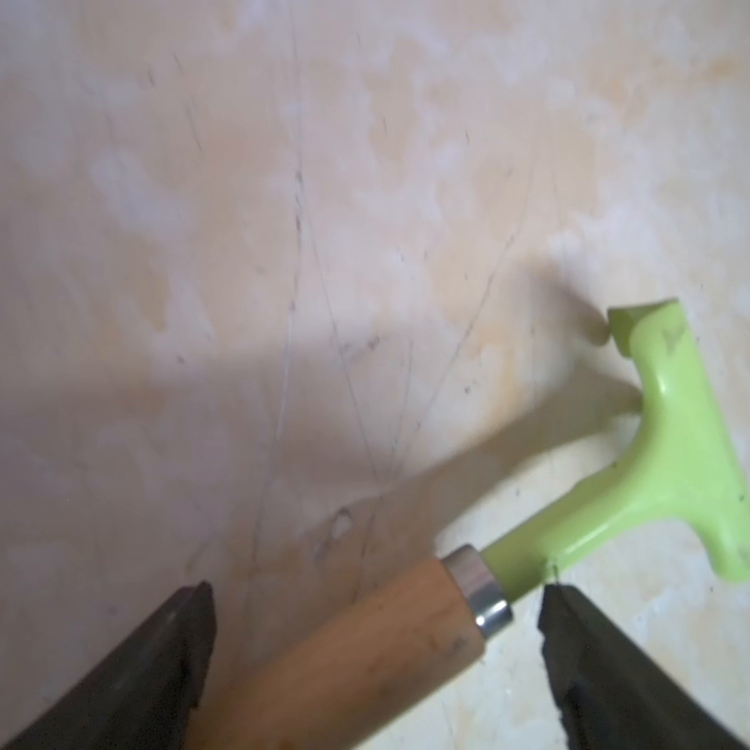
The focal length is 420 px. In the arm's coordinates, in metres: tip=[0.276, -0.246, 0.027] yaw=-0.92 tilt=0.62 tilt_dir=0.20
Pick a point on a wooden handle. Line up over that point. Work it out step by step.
Wooden handle: at (369, 658)
Spot straight below the gripper: (375, 609)
Error right in the image ≈ -0.003 m
Error up in the image ≈ -0.007 m
Image right, in the arm's axes = (cos(yaw), sin(yaw)) = (cos(-0.92), sin(-0.92)) = (0.606, -0.796)
Image up, in the arm's axes = (-sin(yaw), cos(yaw)) = (0.796, 0.606)
Move = error right × image right + error up × image up = -0.003 × (0.606, -0.796) + (-0.007) × (0.796, 0.606) = (-0.007, -0.002) m
Goal = tip + move = (0.276, -0.246) + (-0.007, -0.002) = (0.269, -0.248) m
Length of the move = √((-0.007)² + (-0.002)²) = 0.007 m
Lined up already (within 0.02 m)? 0.007 < 0.02, so yes
